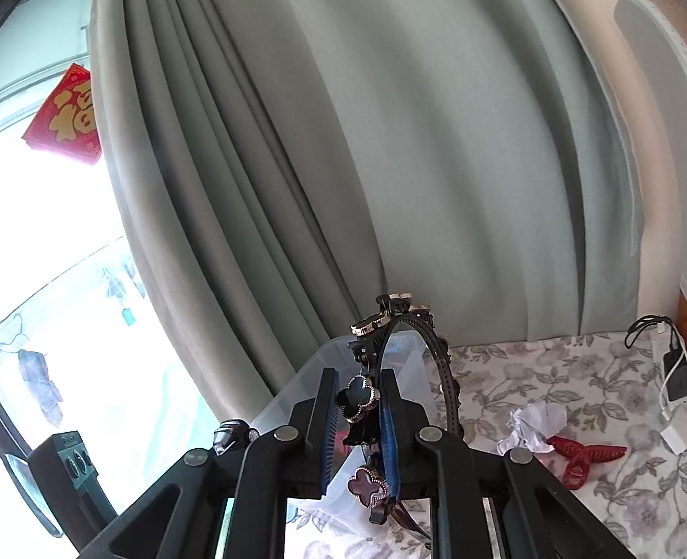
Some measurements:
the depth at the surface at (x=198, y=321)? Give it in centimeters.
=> 37.4
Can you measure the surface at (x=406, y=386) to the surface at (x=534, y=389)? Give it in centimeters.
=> 23.6
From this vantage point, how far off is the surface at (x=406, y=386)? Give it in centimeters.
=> 36.8
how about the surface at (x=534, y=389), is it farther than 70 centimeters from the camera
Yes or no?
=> no
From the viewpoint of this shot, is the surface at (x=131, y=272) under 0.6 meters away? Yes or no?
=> no
